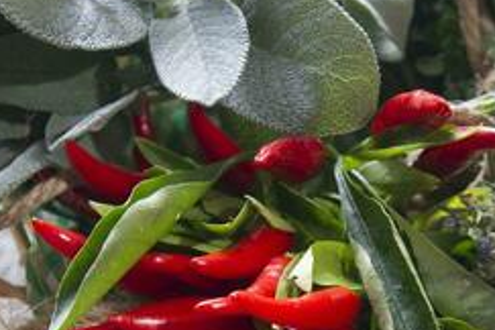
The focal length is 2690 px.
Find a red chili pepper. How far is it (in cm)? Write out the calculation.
Pixel: (141, 269)
Edges: (33, 231), (208, 292)
Apparent span = sqrt((208 - 33)^2 + (292 - 231)^2) = 185 px
True span: about 3.9 cm
Distance from the camera = focal length * true span / apparent span = 2690 * 3.9 / 185 = 56.7 cm
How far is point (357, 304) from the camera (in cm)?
55.5
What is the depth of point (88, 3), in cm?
56.2
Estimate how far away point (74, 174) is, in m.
0.587
